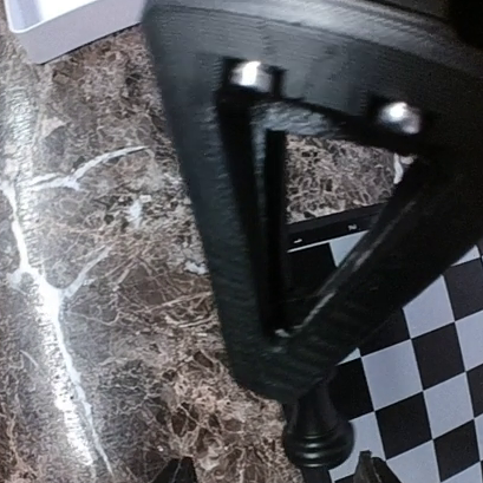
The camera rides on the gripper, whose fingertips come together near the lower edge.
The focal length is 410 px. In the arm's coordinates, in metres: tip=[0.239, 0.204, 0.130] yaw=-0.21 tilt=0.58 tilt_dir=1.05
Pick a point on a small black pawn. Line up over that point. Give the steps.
Small black pawn: pixel (317, 437)
Spot straight below the gripper: (231, 393)
Offset right in the picture ~ 0.010 m
Offset up in the picture ~ 0.011 m, after correcting for the viewing angle (in raw pixels, the point is below the landing spot)
Picture right, in the arm's axes = (cos(yaw), sin(yaw)) = (cos(-0.21), sin(-0.21)) = (0.978, -0.208)
Picture up, in the arm's axes = (-sin(yaw), cos(yaw)) = (0.208, 0.978)
Move = offset right * picture right + offset up * picture up = 0.010 * (0.978, -0.208) + 0.011 * (0.208, 0.978) = (0.012, 0.009) m
New position = tip + move = (0.239, 0.204) + (0.012, 0.009) = (0.251, 0.213) m
Length of the move = sqrt(0.012**2 + 0.009**2) = 0.015 m
Already lined up (within 0.02 m)? 0.015 < 0.02, so yes
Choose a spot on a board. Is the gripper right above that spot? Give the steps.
Board: pixel (464, 395)
Spot straight below the gripper: (231, 393)
Offset right in the picture ~ 0.136 m
Offset up in the picture ~ -0.009 m
Picture right, in the arm's axes = (cos(yaw), sin(yaw)) = (cos(-0.21), sin(-0.21)) = (0.978, -0.208)
Picture up, in the arm's axes = (-sin(yaw), cos(yaw)) = (0.208, 0.978)
Move = offset right * picture right + offset up * picture up = 0.136 * (0.978, -0.208) + (-0.009) * (0.208, 0.978) = (0.131, -0.037) m
New position = tip + move = (0.239, 0.204) + (0.131, -0.037) = (0.370, 0.167) m
Length of the move = sqrt(0.131**2 + (-0.037)**2) = 0.136 m
Lined up (within 0.02 m)? 0.136 >= 0.02, so no
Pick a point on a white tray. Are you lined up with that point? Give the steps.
White tray: pixel (54, 20)
Spot straight below the gripper: (231, 393)
Offset right in the picture ~ -0.109 m
Offset up in the picture ~ 0.205 m
Picture right, in the arm's axes = (cos(yaw), sin(yaw)) = (cos(-0.21), sin(-0.21)) = (0.978, -0.208)
Picture up, in the arm's axes = (-sin(yaw), cos(yaw)) = (0.208, 0.978)
Move = offset right * picture right + offset up * picture up = -0.109 * (0.978, -0.208) + 0.205 * (0.208, 0.978) = (-0.064, 0.223) m
New position = tip + move = (0.239, 0.204) + (-0.064, 0.223) = (0.175, 0.427) m
Length of the move = sqrt((-0.064)**2 + 0.223**2) = 0.232 m
Lined up (within 0.02 m)? 0.232 >= 0.02, so no
